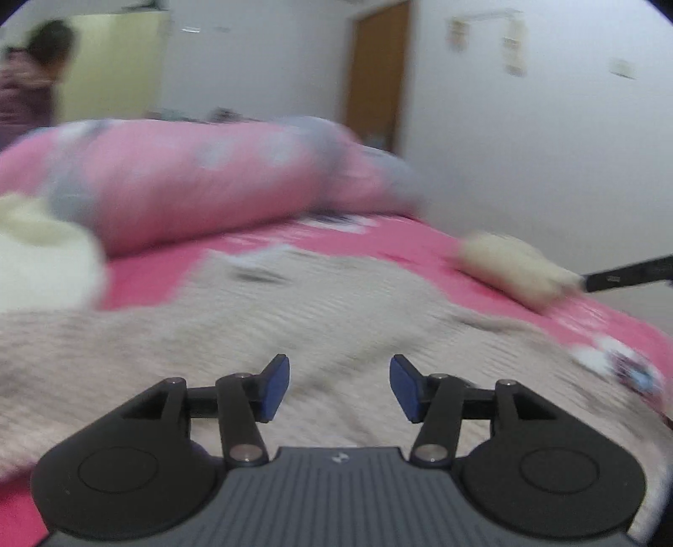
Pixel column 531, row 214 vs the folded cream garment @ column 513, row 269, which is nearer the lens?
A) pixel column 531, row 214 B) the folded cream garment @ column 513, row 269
B) the folded cream garment @ column 513, row 269
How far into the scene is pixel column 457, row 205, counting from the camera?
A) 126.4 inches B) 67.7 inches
B) 67.7 inches
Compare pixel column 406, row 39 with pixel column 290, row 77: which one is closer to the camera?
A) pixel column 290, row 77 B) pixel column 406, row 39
B) pixel column 406, row 39
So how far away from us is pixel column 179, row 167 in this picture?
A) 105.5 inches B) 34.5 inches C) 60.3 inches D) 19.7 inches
D) 19.7 inches
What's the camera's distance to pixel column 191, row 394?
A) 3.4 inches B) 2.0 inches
A) 3.4 inches
